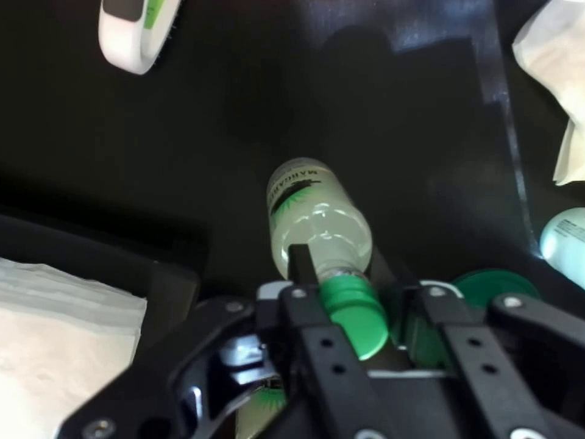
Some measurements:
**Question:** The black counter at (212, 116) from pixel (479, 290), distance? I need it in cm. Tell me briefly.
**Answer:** Around 23.0 cm.

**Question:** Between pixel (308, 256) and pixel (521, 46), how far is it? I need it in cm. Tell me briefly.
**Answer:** Best guess: 21.3 cm.

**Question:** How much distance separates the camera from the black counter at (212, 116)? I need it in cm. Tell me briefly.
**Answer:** 28.2 cm from the camera.

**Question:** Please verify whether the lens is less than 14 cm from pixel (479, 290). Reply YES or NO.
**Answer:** NO

